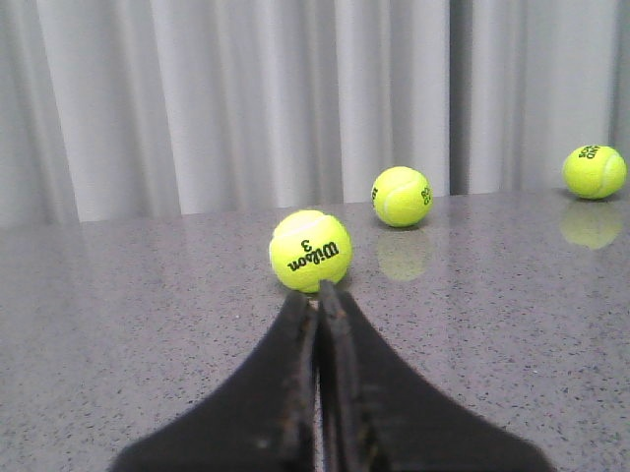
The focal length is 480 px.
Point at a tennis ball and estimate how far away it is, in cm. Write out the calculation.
Position in the image: (311, 245)
Endpoints: (272, 267), (347, 233)
Size in pixels = √((347 - 272)² + (267 - 233)²) = 82 px
Physical size ≈ 6.7 cm
Distance from the camera = focal length · physical size / size in pixels = 480 · 6.7 / 82 = 39.2 cm
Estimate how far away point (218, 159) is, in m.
0.676
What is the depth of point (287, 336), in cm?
9.6
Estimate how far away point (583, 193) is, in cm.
58.6
